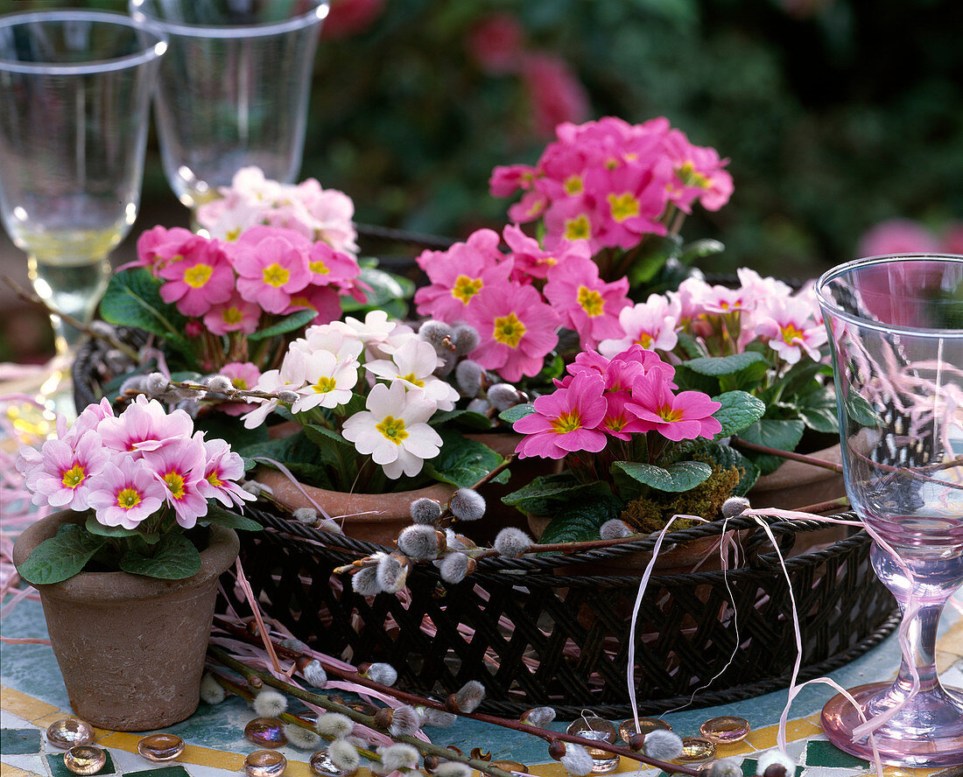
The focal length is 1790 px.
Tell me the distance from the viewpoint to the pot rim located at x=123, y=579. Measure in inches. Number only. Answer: 28.8
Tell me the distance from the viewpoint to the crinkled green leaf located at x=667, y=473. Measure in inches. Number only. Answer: 30.0
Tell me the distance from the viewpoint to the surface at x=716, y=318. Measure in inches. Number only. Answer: 34.7
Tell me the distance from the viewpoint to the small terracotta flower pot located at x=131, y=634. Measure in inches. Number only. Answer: 29.3
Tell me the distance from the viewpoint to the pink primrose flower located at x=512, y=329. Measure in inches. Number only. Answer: 34.0
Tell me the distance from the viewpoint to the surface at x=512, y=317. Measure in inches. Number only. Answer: 34.0
